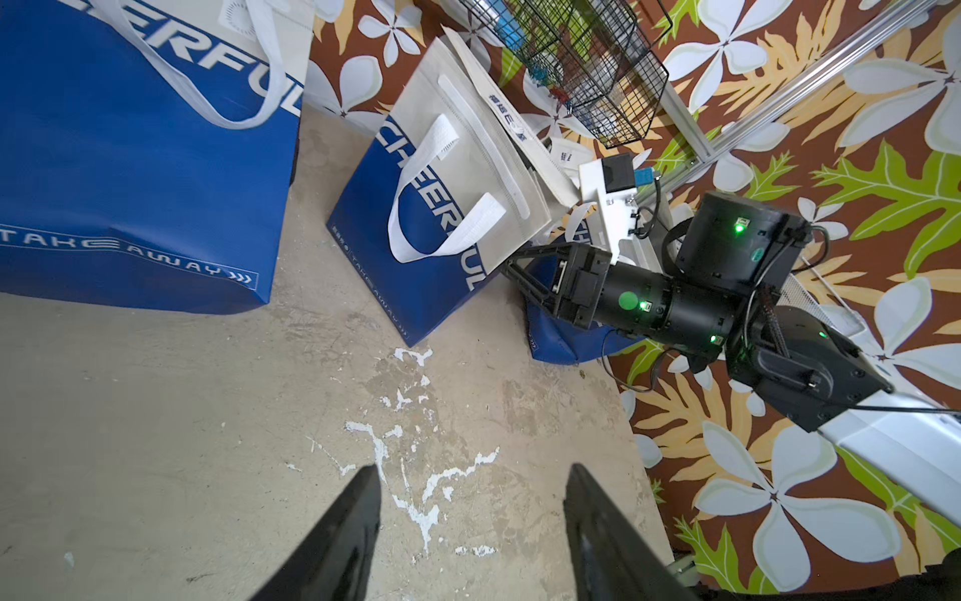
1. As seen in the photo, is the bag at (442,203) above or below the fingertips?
In the photo, the bag at (442,203) is above the fingertips.
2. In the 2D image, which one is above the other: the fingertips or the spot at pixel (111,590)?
In the 2D image, the fingertips are above the spot at pixel (111,590).
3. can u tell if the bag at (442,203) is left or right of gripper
Left.
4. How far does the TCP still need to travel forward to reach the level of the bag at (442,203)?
Roughly 11.5 in ahead of the tips.
